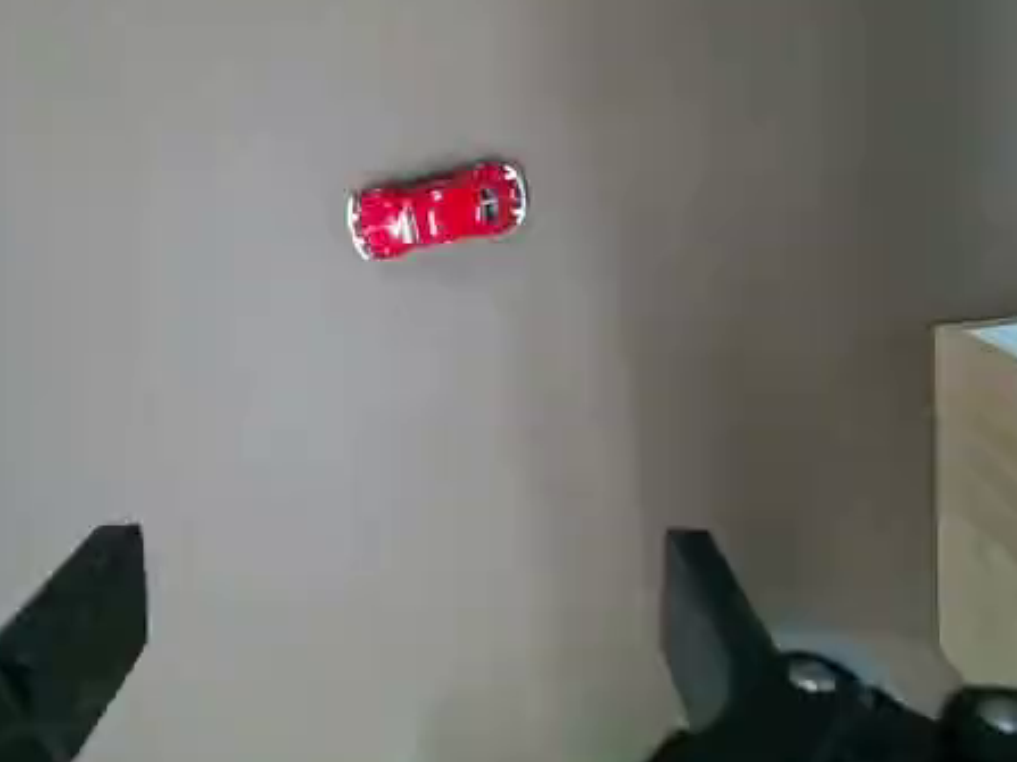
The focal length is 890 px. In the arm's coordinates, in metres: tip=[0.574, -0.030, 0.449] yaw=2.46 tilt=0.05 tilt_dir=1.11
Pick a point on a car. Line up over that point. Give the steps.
Car: pixel (435, 208)
Spot straight below the gripper: (447, 219)
Gap right in the picture ≈ -0.008 m
Gap up in the picture ≈ 0.007 m
Picture right, in the arm's axes = (cos(yaw), sin(yaw)) = (cos(2.46), sin(2.46)) = (-0.777, 0.630)
Picture up, in the arm's axes = (-sin(yaw), cos(yaw)) = (-0.630, -0.777)
Move = gap right × picture right + gap up × picture up = -0.008 × (-0.777, 0.630) + 0.007 × (-0.630, -0.777) = (0.002, -0.010) m
Target = tip + move = (0.574, -0.030) + (0.002, -0.010) = (0.576, -0.040) m
Length of the move = √(0.002² + (-0.010)²) = 0.010 m
Lined up before moving (within 0.02 m)? 0.010 < 0.02, so yes
